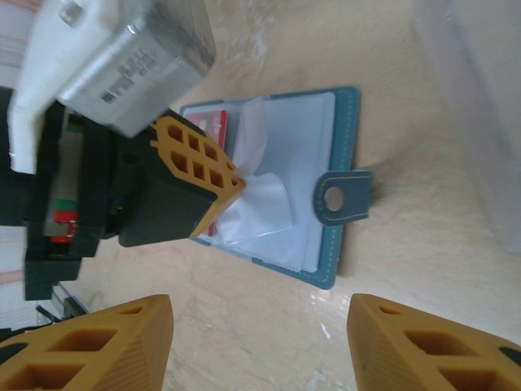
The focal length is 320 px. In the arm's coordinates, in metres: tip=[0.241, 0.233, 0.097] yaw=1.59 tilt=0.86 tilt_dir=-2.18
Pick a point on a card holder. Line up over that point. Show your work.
Card holder: at (317, 270)
Spot straight below the gripper: (382, 263)
Gap right in the image ≈ -0.029 m
Gap up in the image ≈ -0.006 m
Image right, in the arm's axes = (cos(yaw), sin(yaw)) = (cos(1.59), sin(1.59)) = (-0.019, 1.000)
Image up, in the arm's axes = (-sin(yaw), cos(yaw)) = (-1.000, -0.019)
Move = gap right · image right + gap up · image up = -0.029 · (-0.019, 1.000) + (-0.006) · (-1.000, -0.019) = (0.007, -0.029) m
Goal = tip + move = (0.241, 0.233) + (0.007, -0.029) = (0.248, 0.204) m
Distance to move = √(0.007² + (-0.029)²) = 0.030 m
Lined up before the move (within 0.02 m)? 0.030 ≥ 0.02, so no
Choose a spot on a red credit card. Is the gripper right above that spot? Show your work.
Red credit card: at (212, 122)
Spot straight below the gripper: (382, 263)
Gap right in the image ≈ -0.114 m
Gap up in the image ≈ 0.084 m
Image right, in the arm's axes = (cos(yaw), sin(yaw)) = (cos(1.59), sin(1.59)) = (-0.019, 1.000)
Image up, in the arm's axes = (-sin(yaw), cos(yaw)) = (-1.000, -0.019)
Move = gap right · image right + gap up · image up = -0.114 · (-0.019, 1.000) + 0.084 · (-1.000, -0.019) = (-0.082, -0.116) m
Goal = tip + move = (0.241, 0.233) + (-0.082, -0.116) = (0.159, 0.117) m
Distance to move = √((-0.082)² + (-0.116)²) = 0.142 m
Lined up (within 0.02 m)? 0.142 ≥ 0.02, so no
